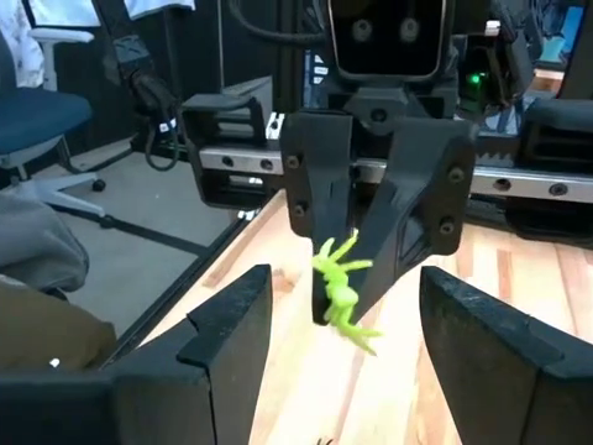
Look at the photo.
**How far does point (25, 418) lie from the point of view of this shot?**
About 38mm.

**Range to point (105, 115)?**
It's roughly 2669mm from the lens.

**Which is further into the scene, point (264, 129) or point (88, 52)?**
Point (88, 52) is the farther one.

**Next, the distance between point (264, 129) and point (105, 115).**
I'd say 2847mm.

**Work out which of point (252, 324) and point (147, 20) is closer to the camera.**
Point (252, 324) sits closer.

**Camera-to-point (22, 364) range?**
Point (22, 364) sits about 293mm away.

